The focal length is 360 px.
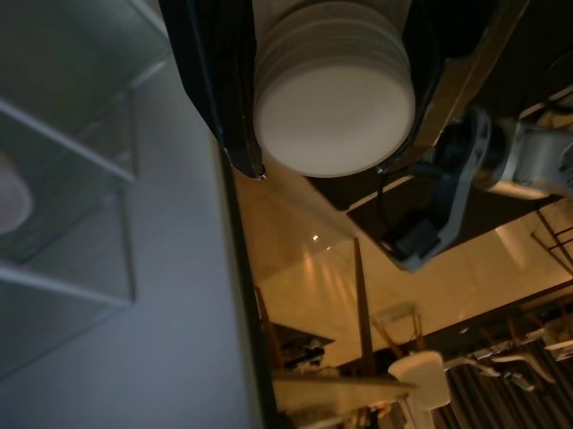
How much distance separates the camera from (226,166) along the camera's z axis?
0.39 m

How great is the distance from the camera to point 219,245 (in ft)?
1.14

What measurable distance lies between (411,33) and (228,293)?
283mm

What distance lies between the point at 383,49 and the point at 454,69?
0.044 feet

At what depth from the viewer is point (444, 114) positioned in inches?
2.93

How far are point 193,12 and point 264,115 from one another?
22mm

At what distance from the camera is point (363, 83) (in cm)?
6.6

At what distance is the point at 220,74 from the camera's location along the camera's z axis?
0.07 m

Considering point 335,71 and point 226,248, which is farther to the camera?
point 226,248

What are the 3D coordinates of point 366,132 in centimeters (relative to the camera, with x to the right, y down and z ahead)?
(1.7, -1.9, 7.6)

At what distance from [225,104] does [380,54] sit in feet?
0.10

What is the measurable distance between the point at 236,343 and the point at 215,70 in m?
0.27

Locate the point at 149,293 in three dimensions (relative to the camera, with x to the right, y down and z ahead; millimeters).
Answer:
(-138, 71, 357)

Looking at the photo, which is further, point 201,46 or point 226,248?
point 226,248

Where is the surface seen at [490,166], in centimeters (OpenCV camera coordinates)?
(18.5, -5.2, 32.1)

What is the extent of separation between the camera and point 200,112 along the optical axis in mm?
76

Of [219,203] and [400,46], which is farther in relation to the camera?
[219,203]

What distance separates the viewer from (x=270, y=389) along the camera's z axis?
29.0 centimetres

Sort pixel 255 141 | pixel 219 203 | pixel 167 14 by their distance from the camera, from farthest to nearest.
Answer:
1. pixel 219 203
2. pixel 255 141
3. pixel 167 14

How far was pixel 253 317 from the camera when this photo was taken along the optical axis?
1.044ft

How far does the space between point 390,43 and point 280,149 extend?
0.03 meters

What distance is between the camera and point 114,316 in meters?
0.36

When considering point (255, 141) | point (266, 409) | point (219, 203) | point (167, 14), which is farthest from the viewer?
point (219, 203)
